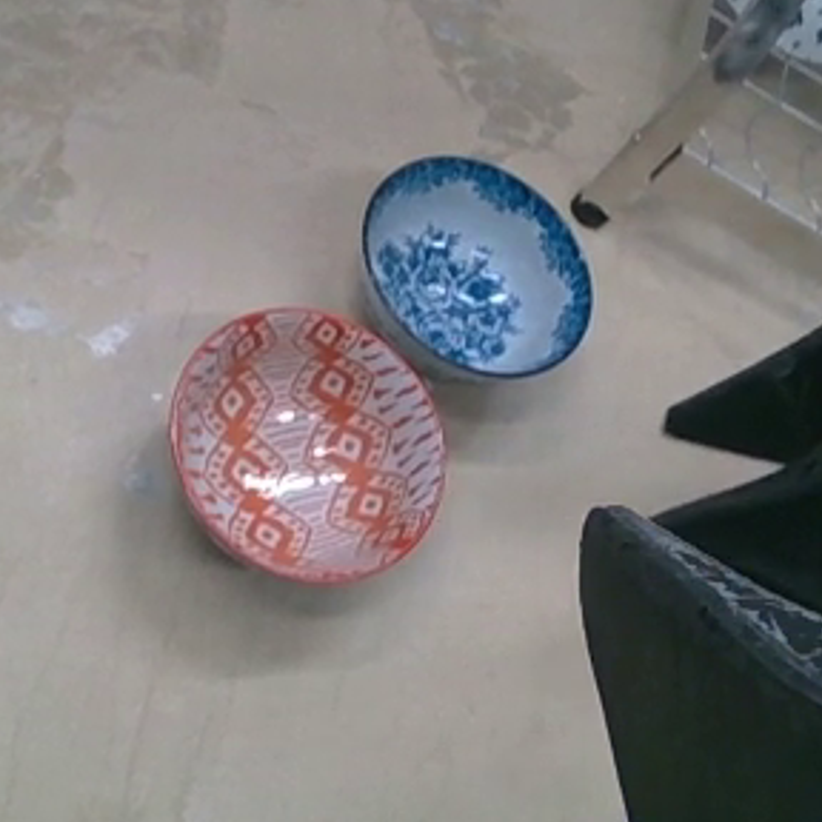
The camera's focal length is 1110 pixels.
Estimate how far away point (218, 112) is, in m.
0.579
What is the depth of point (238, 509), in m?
0.473
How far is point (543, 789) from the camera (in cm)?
47.9
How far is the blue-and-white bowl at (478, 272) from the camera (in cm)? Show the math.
True size ≈ 10.9 cm
Edges: (363, 268), (586, 268)
Apparent size = 586 - 363 = 223 px
Distance from the camera = focal length * true size / apparent size = 1110 * 10.9 / 223 = 54.3 cm
